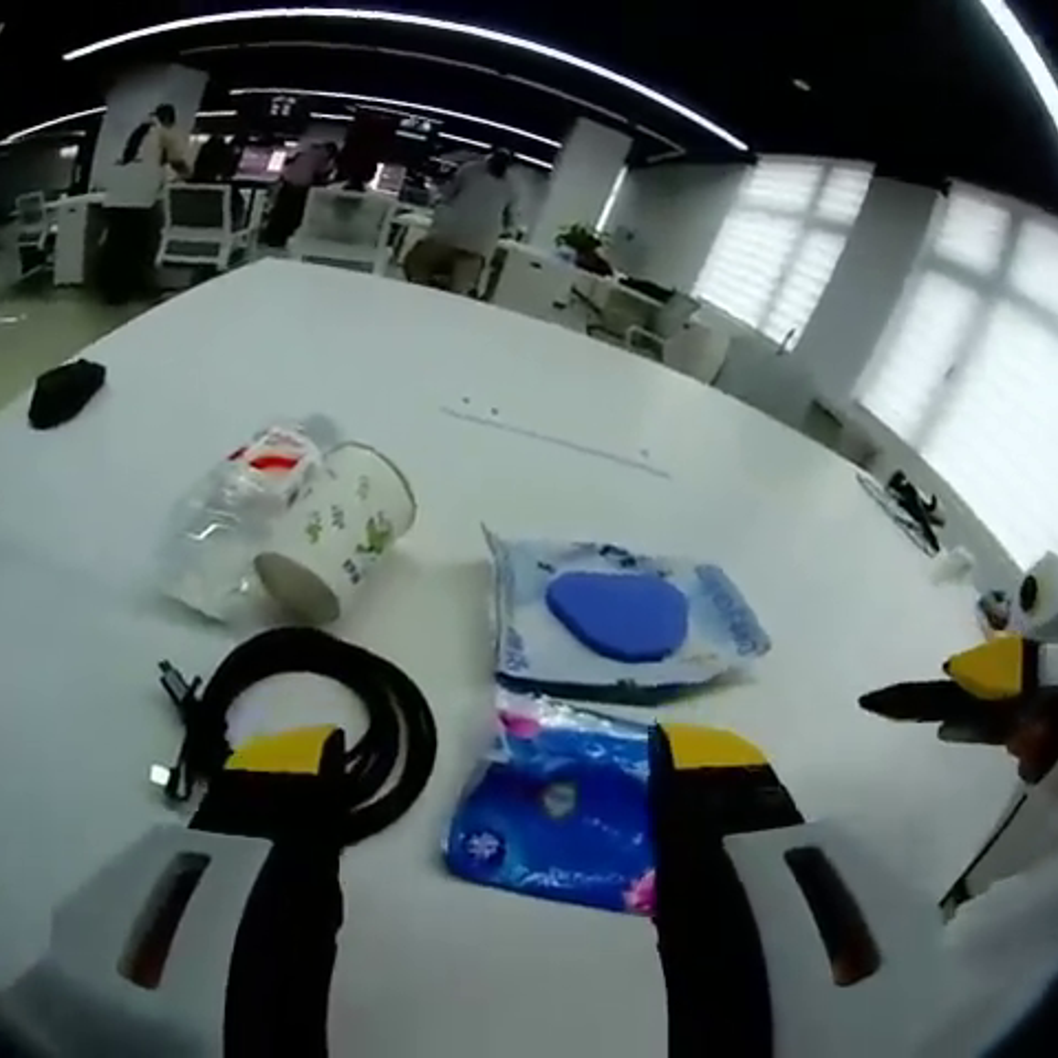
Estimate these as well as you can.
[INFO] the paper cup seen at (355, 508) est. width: 0.051 metres
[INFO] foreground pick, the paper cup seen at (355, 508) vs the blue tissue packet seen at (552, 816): the blue tissue packet
